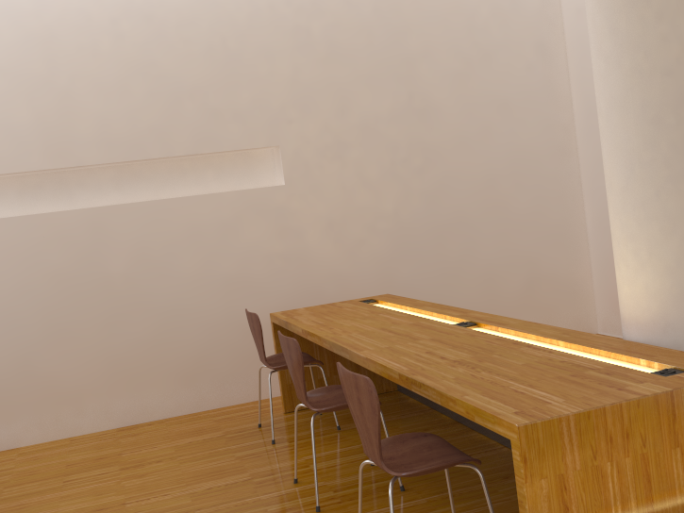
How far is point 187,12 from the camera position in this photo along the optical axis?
5.36 meters

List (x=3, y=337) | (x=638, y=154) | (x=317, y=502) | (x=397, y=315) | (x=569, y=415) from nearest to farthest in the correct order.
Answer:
(x=569, y=415) < (x=638, y=154) < (x=317, y=502) < (x=397, y=315) < (x=3, y=337)

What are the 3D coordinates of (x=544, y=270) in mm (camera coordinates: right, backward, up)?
(1490, -6085, -100)

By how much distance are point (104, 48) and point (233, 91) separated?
0.82 meters

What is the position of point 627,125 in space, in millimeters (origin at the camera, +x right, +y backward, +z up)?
(939, -2706, 430)

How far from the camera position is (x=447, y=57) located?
5847 mm

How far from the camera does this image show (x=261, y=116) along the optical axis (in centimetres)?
550

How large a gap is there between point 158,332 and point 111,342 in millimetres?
289

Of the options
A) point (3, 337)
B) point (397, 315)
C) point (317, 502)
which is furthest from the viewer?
point (3, 337)

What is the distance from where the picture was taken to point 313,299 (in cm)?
562

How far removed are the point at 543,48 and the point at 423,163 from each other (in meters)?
1.28

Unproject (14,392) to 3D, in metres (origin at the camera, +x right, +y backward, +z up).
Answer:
(-1.97, -5.14, -0.82)

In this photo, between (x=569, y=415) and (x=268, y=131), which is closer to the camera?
(x=569, y=415)

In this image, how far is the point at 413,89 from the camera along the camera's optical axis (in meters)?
5.78

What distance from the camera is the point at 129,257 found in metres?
5.30

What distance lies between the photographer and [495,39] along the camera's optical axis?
5943 mm

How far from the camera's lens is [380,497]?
11.1 ft

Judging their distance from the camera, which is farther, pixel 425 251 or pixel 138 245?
pixel 425 251

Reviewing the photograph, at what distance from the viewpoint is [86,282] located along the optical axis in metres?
5.23

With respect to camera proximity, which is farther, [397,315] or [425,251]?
[425,251]

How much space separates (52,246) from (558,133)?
3.58 meters

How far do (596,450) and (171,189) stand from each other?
4.03 meters

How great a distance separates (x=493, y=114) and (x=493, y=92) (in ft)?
0.51
